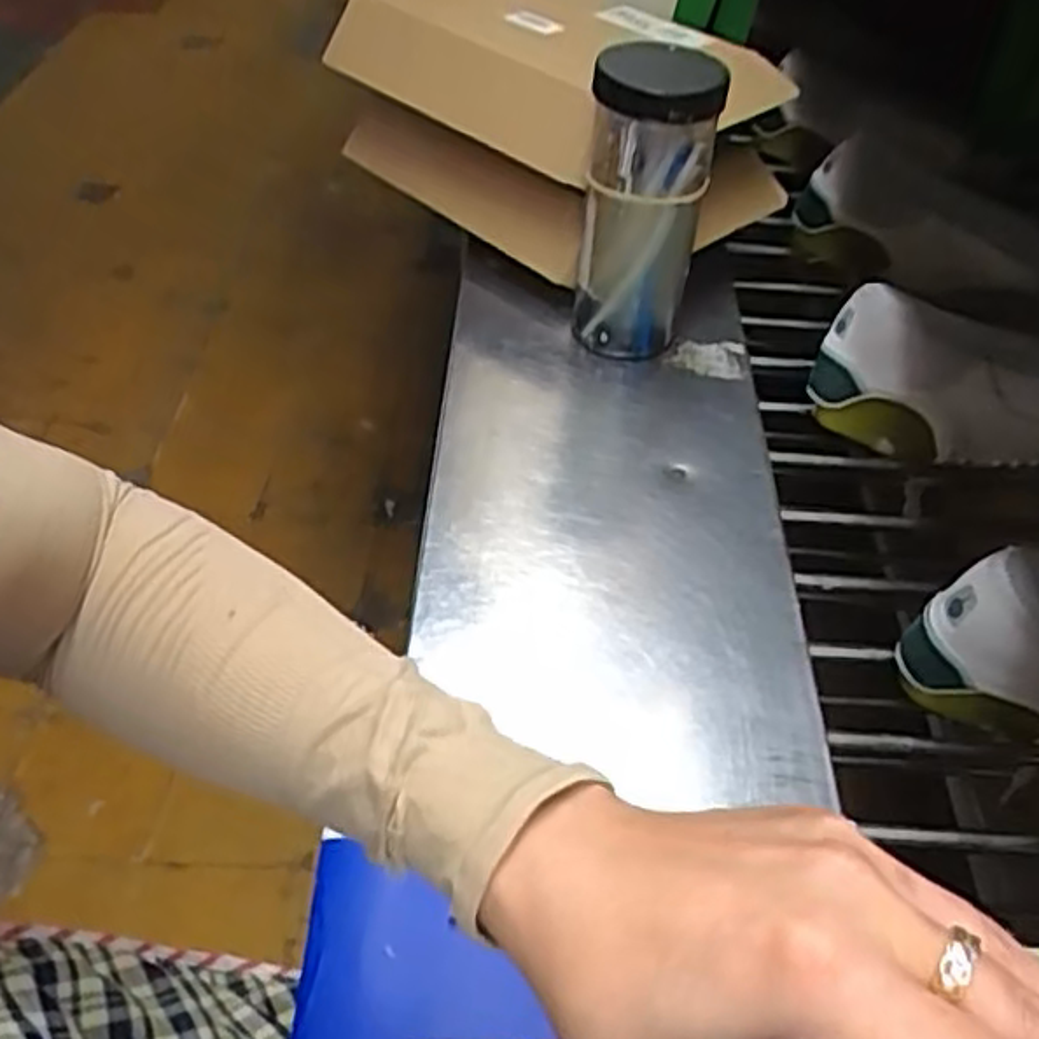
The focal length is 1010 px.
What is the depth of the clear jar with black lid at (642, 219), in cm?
72.3
